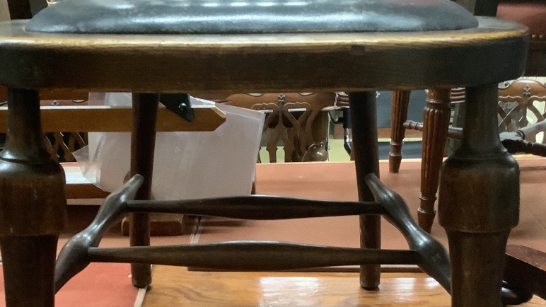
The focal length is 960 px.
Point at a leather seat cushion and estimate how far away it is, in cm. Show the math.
Location: (250, 11)
Opposite edges: (30, 22), (471, 15)
Apparent size = sqrt((471 - 30)^2 + (22 - 15)^2) = 441 px
Real size: about 38.3 cm
Distance = focal length * real size / apparent size = 960 * 38.3 / 441 = 83.4 cm
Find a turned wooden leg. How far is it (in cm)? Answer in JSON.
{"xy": [477, 279], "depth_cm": 88.6}
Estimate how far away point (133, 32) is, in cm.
81.3
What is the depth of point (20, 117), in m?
0.868
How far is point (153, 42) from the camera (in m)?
0.788
